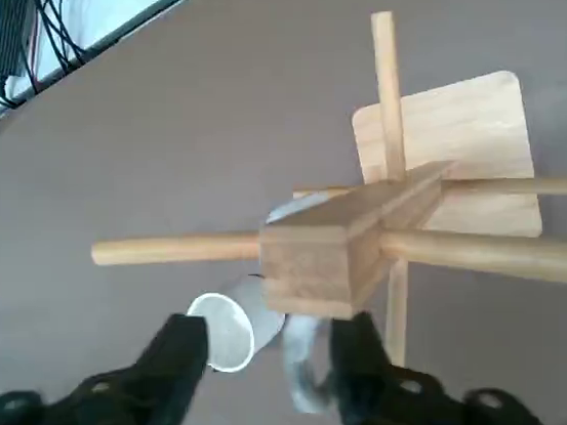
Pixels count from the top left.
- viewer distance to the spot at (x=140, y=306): 64.3 cm
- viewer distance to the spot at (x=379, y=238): 12.3 cm
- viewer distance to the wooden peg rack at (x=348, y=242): 9.9 cm
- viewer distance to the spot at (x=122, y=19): 58.4 cm
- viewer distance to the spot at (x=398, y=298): 20.2 cm
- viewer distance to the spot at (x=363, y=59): 41.9 cm
